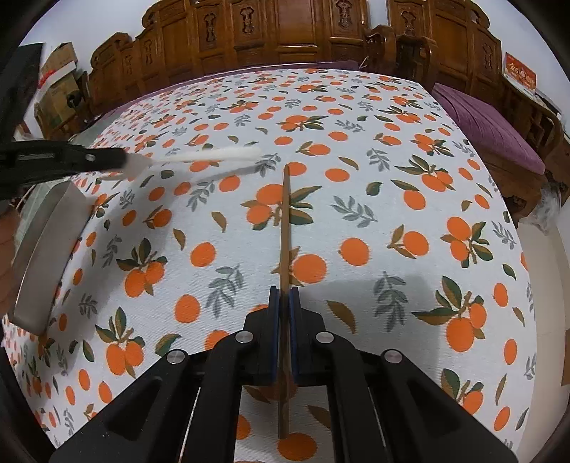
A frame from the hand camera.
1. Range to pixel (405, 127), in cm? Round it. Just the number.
23
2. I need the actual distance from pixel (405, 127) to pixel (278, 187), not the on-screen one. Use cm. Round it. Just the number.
20
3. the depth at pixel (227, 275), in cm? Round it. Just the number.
15
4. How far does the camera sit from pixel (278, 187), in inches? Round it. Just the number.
7
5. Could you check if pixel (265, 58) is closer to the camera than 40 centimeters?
no
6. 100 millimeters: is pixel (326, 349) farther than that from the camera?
no
